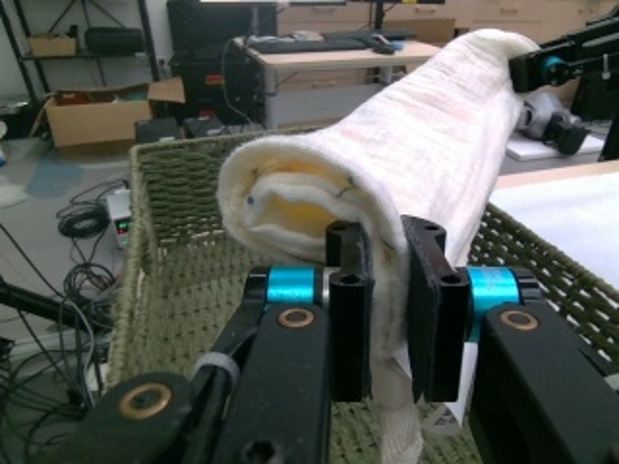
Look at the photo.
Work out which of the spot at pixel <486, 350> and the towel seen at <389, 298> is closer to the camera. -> spot at pixel <486, 350>
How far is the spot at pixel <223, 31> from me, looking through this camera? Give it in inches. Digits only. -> 105.2
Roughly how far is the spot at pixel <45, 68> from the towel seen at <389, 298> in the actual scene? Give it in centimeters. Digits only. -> 323.5
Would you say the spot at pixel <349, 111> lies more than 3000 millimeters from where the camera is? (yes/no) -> no
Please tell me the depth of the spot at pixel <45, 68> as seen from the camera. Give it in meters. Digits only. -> 2.693
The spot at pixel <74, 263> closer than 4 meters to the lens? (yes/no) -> yes
